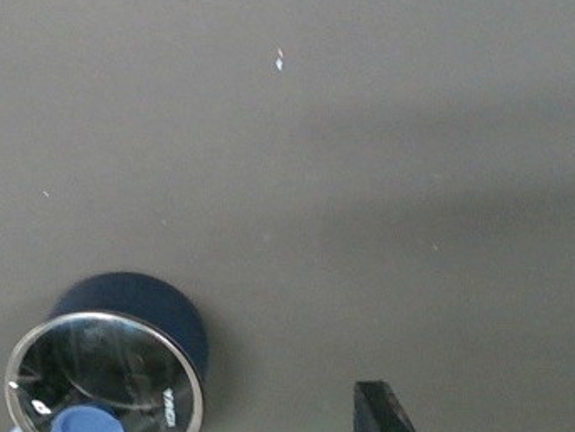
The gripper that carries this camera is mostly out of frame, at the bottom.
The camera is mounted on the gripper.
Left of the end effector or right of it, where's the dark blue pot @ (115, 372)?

left

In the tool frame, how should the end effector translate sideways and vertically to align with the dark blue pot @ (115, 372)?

left: 6.9cm, down: 13.6cm

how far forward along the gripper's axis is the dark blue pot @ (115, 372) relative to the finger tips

37.8cm

